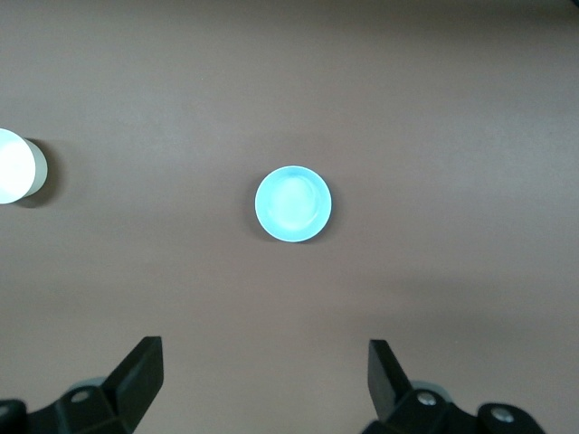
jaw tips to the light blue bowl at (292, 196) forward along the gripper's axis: 0.436 meters.
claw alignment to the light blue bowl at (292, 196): Right 0.016 meters, up 0.046 meters.
